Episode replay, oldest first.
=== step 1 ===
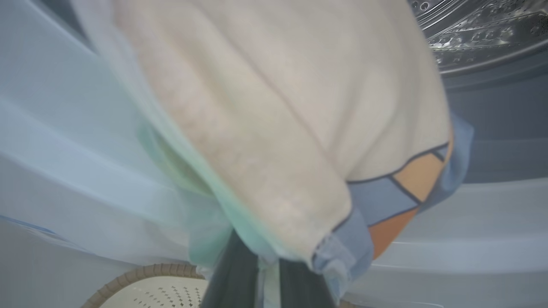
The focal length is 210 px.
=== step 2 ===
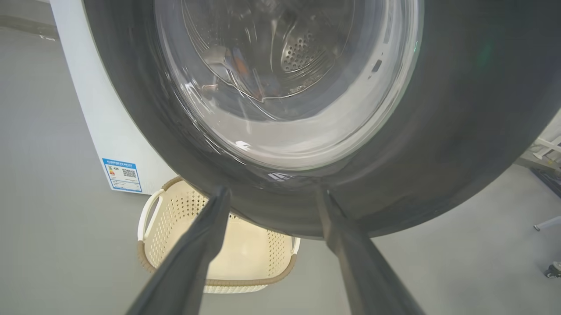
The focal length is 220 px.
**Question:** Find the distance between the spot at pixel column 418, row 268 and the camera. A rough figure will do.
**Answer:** 608 mm

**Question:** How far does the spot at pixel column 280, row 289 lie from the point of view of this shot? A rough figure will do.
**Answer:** 461 mm

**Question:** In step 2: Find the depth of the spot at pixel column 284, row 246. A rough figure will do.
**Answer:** 441 mm

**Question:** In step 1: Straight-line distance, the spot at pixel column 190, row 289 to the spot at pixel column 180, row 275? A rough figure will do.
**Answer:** 29 mm

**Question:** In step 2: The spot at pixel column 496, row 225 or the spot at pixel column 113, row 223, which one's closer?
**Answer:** the spot at pixel column 113, row 223

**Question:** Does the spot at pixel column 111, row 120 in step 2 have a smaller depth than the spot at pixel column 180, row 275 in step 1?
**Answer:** no

